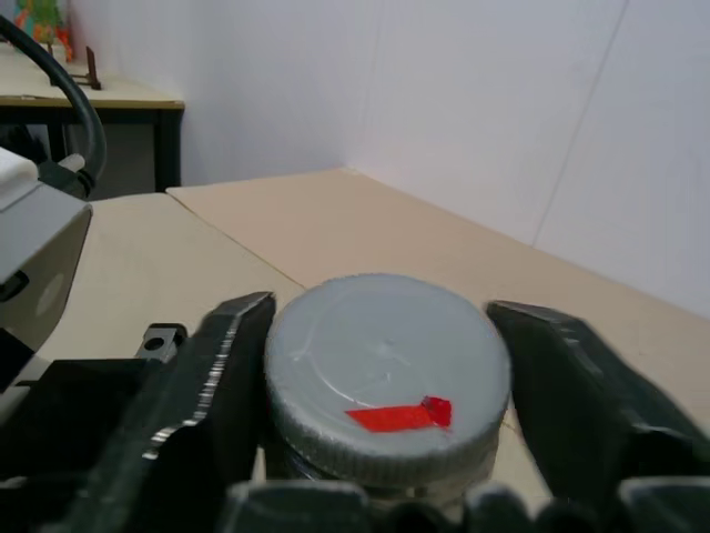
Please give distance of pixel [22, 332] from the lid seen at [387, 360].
They're about 3.7 inches apart.
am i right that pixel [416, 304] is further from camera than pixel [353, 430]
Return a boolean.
true
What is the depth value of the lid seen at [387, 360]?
3.0 inches from the camera.
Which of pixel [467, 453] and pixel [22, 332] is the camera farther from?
Pixel [22, 332] is farther.
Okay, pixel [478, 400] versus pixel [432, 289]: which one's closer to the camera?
The nearer one is pixel [478, 400].
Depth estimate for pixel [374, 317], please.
Roughly 3.3 inches.
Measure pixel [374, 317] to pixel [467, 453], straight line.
I get 1.2 inches.
